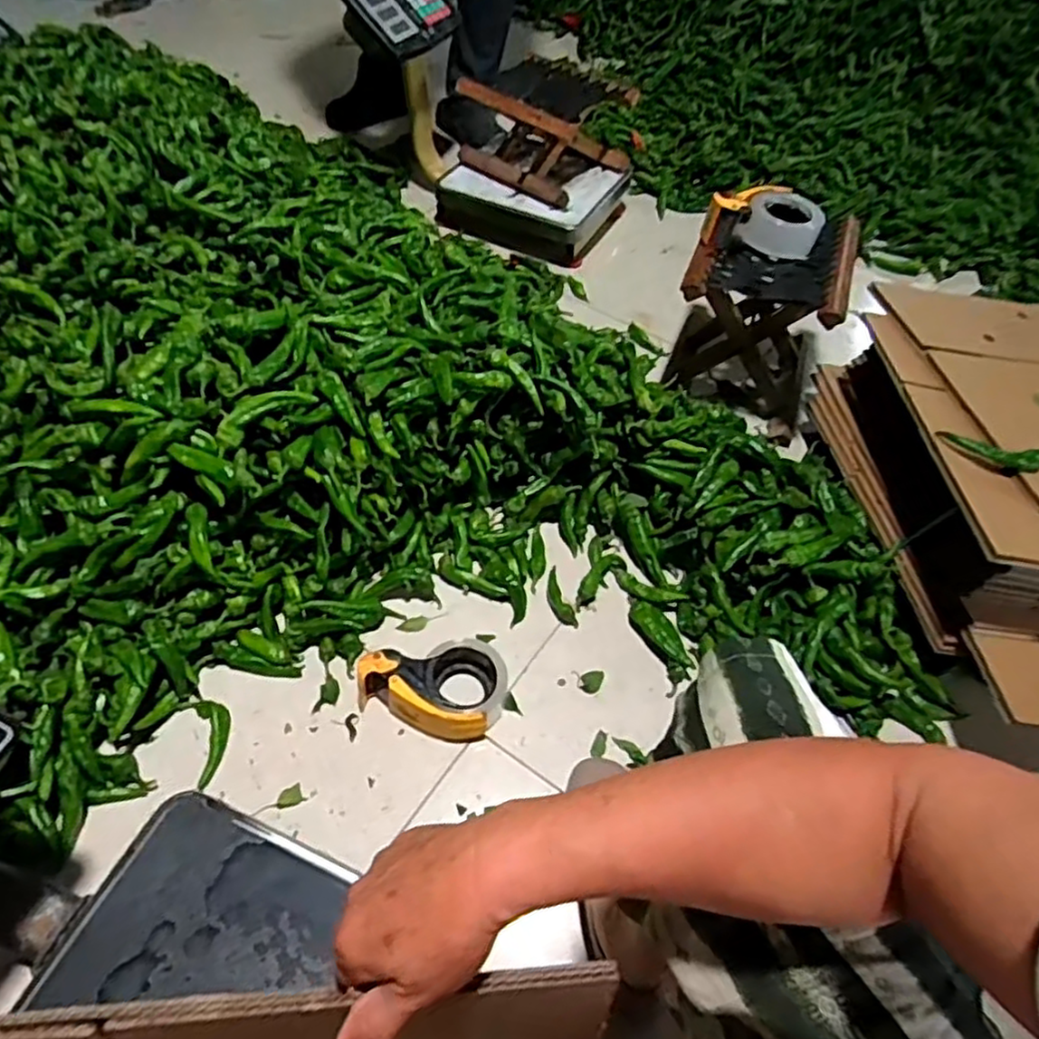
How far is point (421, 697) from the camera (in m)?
0.815
